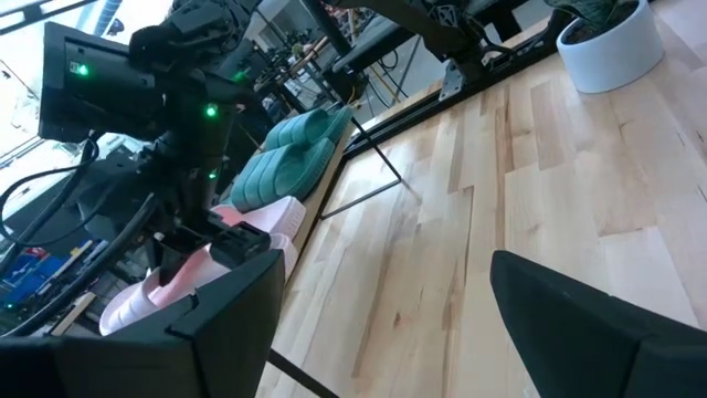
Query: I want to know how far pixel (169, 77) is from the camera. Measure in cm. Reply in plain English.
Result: The depth of pixel (169, 77) is 28.0 cm.
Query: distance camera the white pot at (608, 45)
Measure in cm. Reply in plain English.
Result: From where the picture was taken, the white pot at (608, 45) is about 42.1 cm away.
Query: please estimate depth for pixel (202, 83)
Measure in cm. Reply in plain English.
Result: Seen from the camera, pixel (202, 83) lies at a depth of 28.8 cm.
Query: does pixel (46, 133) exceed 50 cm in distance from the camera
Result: no
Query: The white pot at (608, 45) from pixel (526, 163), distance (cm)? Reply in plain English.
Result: Going straight from the white pot at (608, 45) to pixel (526, 163) covers 16.2 cm.
